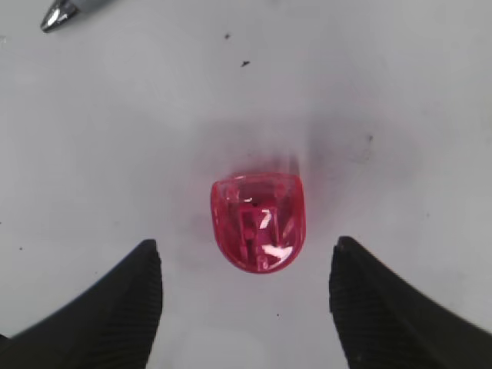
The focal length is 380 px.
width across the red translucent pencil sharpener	3.5 cm
